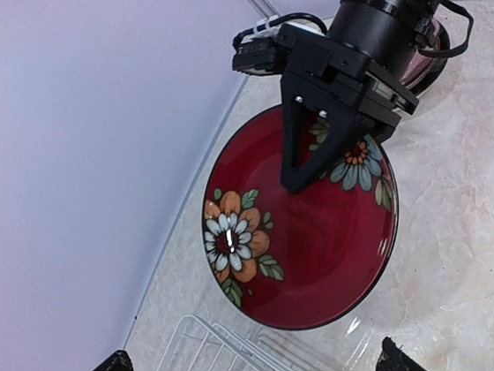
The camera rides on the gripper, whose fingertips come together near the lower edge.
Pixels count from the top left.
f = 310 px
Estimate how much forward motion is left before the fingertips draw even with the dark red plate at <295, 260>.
11.7 centimeters
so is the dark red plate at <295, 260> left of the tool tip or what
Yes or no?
No
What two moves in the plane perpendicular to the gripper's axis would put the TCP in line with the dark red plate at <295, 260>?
3.1 centimeters right, 3.8 centimeters down
